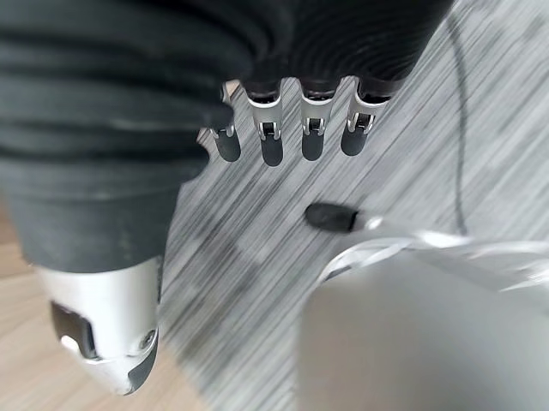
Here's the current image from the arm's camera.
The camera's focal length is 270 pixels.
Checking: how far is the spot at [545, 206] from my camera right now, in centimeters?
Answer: 55.7 centimeters.
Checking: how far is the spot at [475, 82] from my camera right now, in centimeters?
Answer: 56.1 centimeters.
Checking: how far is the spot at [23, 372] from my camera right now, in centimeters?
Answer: 33.8 centimeters.
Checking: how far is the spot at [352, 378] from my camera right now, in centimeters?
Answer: 16.2 centimeters.
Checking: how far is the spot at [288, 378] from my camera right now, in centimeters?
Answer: 65.6 centimeters.
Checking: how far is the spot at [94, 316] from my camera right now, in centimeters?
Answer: 6.7 centimeters.
